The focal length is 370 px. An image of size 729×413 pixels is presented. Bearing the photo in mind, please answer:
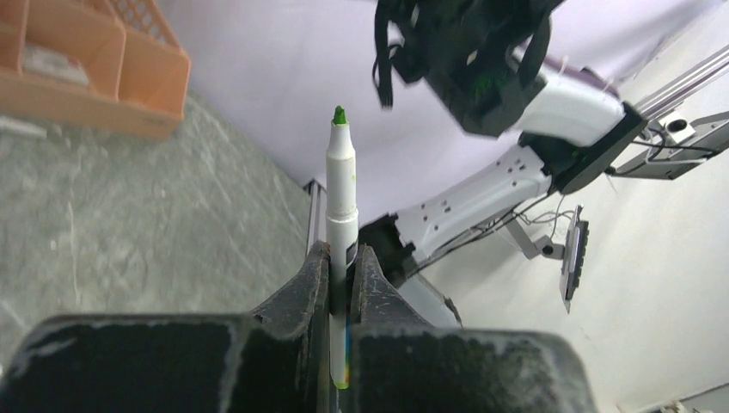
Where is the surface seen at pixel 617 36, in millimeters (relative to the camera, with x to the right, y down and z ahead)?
(495, -335, 714)

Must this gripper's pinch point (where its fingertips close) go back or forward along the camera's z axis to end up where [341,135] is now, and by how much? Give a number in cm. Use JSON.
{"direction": "back", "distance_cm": 5.3}

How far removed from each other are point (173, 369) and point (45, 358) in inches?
0.45

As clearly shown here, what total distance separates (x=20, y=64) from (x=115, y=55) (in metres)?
0.085

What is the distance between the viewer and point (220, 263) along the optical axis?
0.412 metres

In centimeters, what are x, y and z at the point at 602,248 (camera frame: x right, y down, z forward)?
(77.0, 12.7, 118.8)

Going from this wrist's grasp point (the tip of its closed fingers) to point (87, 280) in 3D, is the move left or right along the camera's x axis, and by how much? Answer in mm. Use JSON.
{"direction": "left", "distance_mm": 209}

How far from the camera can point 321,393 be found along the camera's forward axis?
0.069 m

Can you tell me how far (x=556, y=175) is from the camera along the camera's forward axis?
0.445 m

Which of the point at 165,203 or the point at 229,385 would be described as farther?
the point at 165,203

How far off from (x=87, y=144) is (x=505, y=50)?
0.388 metres

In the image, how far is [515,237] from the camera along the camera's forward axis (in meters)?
0.863

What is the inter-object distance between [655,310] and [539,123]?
1.505m

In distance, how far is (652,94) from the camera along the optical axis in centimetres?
70.6

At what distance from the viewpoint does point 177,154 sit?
468mm

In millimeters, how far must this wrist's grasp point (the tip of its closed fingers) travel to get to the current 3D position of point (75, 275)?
252

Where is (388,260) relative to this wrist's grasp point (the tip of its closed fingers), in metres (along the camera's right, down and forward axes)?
(0.037, 0.047, 0.320)

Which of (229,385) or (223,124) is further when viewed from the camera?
(223,124)

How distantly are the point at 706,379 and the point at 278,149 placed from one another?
2.252 meters

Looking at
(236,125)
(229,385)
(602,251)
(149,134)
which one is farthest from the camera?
(602,251)

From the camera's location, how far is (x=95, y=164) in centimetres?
35.6

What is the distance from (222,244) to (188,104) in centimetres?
25.7

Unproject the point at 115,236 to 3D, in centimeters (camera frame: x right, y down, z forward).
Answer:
(-22.1, 2.4, 32.8)

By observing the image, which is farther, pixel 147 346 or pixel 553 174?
pixel 553 174

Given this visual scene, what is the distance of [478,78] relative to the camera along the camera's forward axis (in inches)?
9.63

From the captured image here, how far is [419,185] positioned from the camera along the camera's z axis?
791 mm

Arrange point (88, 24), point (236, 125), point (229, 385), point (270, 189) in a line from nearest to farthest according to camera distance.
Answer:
point (229, 385), point (88, 24), point (270, 189), point (236, 125)
